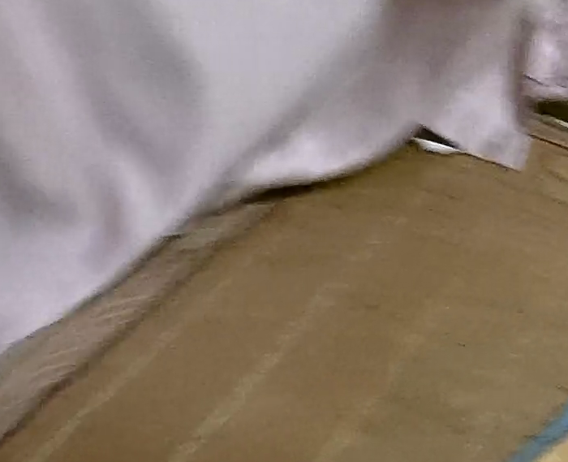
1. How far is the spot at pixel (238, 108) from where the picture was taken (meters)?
0.408 meters
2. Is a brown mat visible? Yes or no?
Yes
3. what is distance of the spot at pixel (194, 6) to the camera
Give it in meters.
0.363 meters
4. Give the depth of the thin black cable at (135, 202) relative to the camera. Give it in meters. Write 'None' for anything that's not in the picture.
None
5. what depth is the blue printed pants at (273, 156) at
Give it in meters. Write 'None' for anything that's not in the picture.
None
